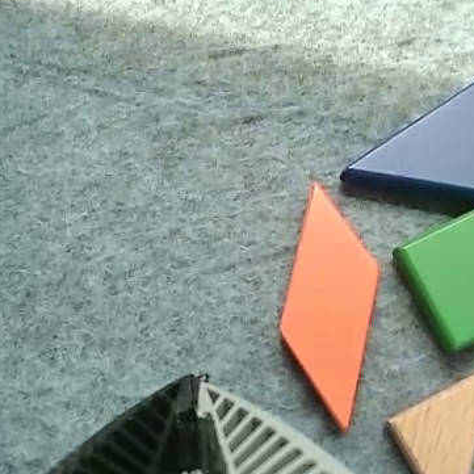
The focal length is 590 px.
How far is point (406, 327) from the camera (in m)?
0.182
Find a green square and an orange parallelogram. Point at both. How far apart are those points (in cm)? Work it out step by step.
Green square: pixel (473, 272), depth ≈ 17.4 cm
Orange parallelogram: pixel (327, 311), depth ≈ 17.4 cm
Offset in the image plane ≈ 4.4 cm
Depth offset = 17.4 - 17.4 = 0.0 cm
Straight-line distance = √(offset in the image plane² + depth offset²) = √(4.4² + 0.0²) = 4.4 cm
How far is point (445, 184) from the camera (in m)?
0.180
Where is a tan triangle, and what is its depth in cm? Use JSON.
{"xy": [435, 431], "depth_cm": 16.6}
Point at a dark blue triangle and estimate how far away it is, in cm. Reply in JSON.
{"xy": [447, 155], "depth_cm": 18.2}
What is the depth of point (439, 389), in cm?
17.7
